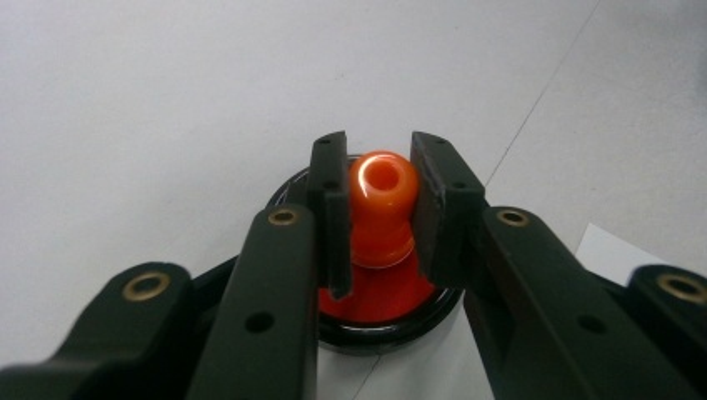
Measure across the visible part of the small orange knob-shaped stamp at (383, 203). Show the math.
Real size ~ 3.1 cm
Edge pixels: (382, 152), (385, 265)
Apparent size = sqrt((385 - 382)**2 + (265 - 152)**2) = 113 px
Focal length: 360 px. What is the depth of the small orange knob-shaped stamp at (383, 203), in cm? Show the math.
Depth = focal length * real size / apparent size = 360 * 3.1 / 113 = 9.9 cm
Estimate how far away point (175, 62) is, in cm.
18.1
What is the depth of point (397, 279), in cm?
10.1
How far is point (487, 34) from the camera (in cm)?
20.5
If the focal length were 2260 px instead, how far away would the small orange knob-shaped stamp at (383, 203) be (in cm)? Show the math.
Depth = focal length * real size / apparent size = 2260 * 3.1 / 113 = 62.0 cm
